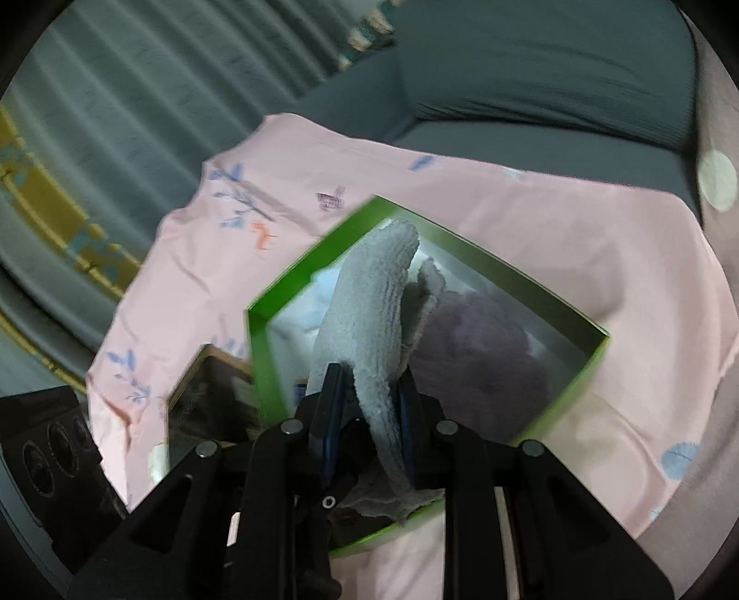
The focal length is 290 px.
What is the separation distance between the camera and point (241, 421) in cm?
21.7

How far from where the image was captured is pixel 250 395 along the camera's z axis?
0.874 feet

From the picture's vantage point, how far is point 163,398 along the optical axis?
1.568 ft

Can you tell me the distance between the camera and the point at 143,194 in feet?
2.36

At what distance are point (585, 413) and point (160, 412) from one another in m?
0.70

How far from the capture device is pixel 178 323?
54.6 cm

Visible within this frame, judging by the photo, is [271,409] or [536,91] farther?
[536,91]

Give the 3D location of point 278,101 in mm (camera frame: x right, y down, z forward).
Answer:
(-349, -759, 834)

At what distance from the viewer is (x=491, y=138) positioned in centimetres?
40.1

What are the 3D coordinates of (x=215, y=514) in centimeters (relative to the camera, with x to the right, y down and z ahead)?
(-3.8, 5.2, 4.7)

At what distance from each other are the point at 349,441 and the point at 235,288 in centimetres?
50.2

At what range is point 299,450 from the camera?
7.1 cm

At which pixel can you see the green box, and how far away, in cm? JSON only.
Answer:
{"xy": [259, 333], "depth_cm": 28.7}

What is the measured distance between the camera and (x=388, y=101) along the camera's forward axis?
0.57 metres

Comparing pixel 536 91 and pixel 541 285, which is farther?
pixel 536 91

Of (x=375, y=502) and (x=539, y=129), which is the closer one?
(x=375, y=502)

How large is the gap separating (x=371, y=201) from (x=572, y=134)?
0.35 m

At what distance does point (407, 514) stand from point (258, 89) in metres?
1.19
